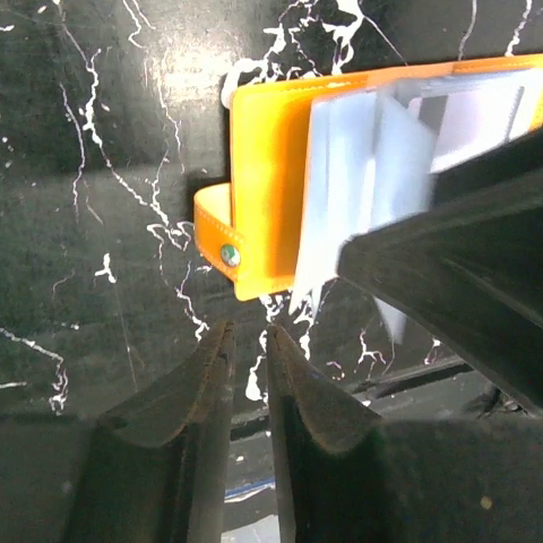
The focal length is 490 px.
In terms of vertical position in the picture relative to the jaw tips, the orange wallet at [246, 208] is further up.
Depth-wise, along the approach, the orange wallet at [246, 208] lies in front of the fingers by 79 mm.
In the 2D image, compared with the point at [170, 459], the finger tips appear higher.
